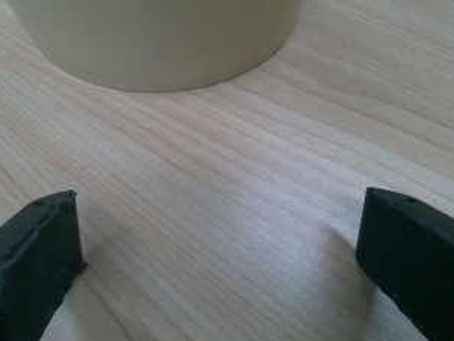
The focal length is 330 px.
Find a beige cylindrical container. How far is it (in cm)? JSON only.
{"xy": [148, 46], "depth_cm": 11.2}
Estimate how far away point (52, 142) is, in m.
0.120
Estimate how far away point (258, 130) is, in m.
0.123
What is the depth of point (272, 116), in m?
0.126
